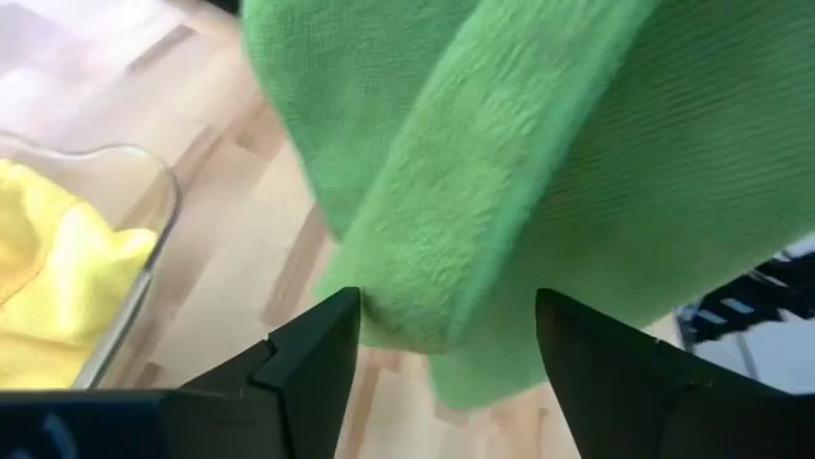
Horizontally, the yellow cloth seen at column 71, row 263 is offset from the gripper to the left.
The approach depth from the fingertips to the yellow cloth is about 6.3 cm.
